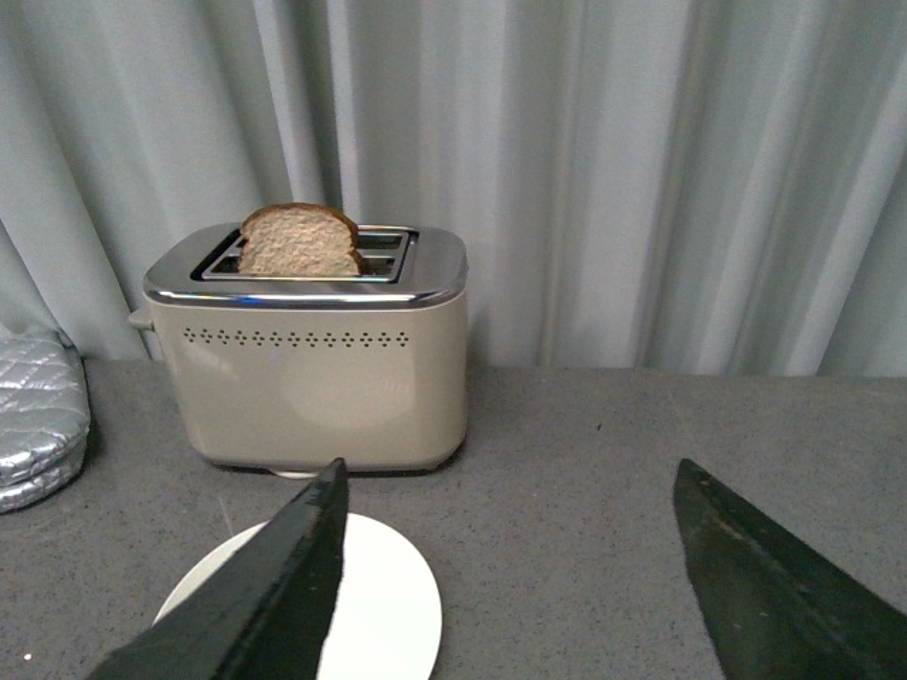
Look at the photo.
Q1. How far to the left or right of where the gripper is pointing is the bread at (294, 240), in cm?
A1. About 13 cm to the left, I think.

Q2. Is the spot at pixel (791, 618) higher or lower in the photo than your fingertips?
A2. The spot at pixel (791, 618) is lower in the photo.

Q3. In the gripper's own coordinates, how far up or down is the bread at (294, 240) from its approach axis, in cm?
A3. It's 8 cm down in the gripper's frame.

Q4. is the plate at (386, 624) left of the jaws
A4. Yes

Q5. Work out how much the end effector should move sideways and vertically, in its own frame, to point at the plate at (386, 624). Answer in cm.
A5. The gripper should go 5 cm to the left and 27 cm down.

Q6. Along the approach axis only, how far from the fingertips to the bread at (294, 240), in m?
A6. Around 0.35 m to go.

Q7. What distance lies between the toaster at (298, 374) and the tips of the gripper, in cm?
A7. Approximately 36 cm.

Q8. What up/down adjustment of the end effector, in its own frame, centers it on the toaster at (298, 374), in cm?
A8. It's 17 cm down in the gripper's frame.

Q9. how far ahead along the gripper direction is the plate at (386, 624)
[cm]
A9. Approx. 15 cm.

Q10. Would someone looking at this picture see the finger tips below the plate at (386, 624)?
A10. No.

